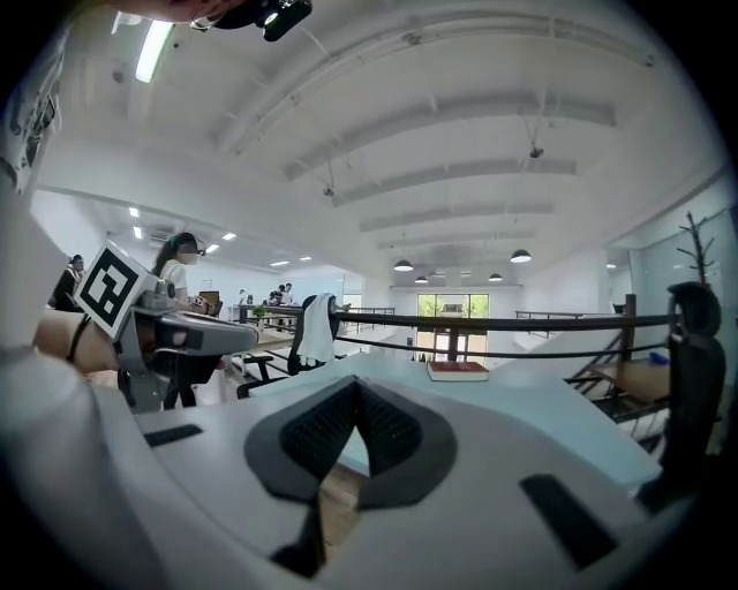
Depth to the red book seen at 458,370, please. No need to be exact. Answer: 0.7 m
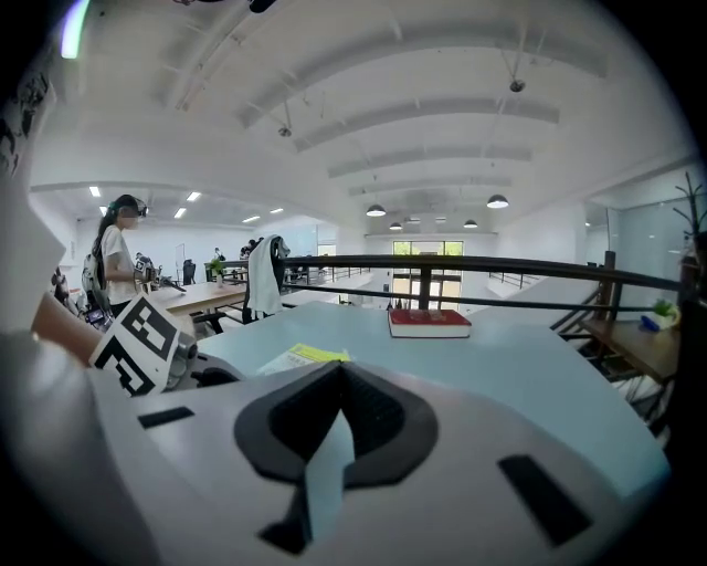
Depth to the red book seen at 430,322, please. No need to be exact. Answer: 0.5 m
